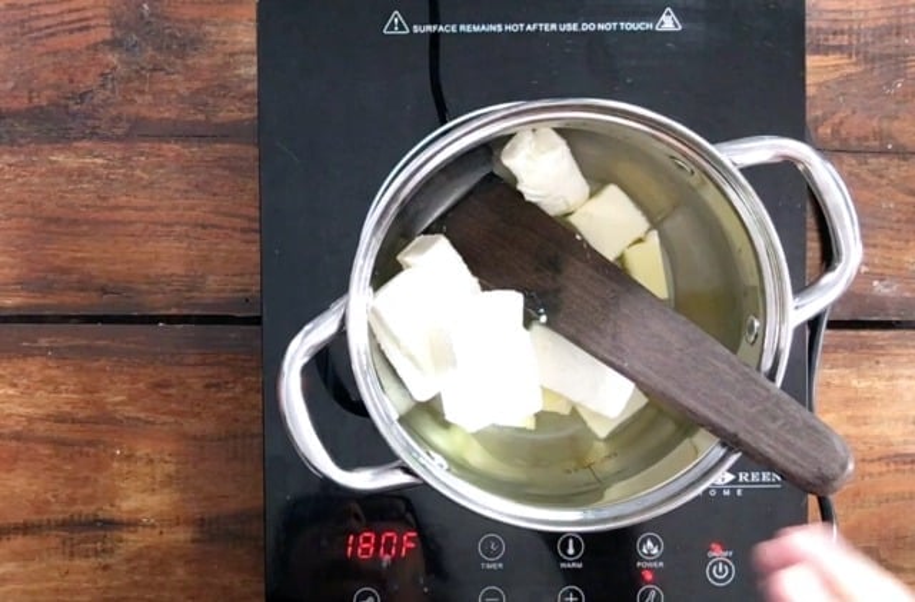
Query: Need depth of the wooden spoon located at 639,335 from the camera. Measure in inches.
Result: 36.0 in
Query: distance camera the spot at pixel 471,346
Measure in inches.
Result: 36.3 in
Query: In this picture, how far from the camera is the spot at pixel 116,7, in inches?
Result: 39.3 in
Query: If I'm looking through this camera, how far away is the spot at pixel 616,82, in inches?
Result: 37.9 in
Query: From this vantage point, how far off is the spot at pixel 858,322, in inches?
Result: 39.6 in
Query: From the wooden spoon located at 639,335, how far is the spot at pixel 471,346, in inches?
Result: 3.1 in
